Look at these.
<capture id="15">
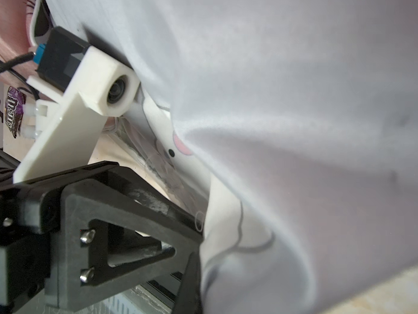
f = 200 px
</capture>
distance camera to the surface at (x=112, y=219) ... 104 mm
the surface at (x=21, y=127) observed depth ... 485 mm
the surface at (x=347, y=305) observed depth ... 156 mm
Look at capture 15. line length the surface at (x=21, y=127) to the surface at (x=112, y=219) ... 568 mm
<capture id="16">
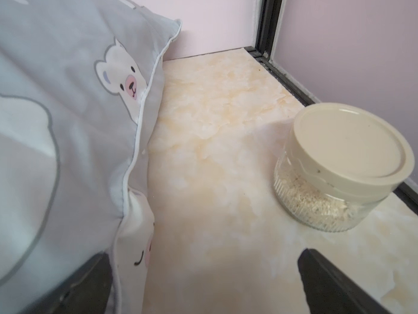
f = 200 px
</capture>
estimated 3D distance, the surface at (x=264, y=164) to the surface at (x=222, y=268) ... 117 mm
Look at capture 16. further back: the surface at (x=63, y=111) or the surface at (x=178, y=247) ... The surface at (x=178, y=247)
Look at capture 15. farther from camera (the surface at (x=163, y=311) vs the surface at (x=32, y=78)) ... The surface at (x=163, y=311)
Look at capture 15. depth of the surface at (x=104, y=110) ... 117 mm
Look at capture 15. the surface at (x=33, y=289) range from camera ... 102 mm
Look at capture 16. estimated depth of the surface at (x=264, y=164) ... 237 mm
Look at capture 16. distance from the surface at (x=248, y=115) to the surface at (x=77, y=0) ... 226 mm
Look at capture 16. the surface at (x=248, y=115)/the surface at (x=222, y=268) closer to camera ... The surface at (x=222, y=268)
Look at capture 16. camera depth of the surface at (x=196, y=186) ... 219 mm
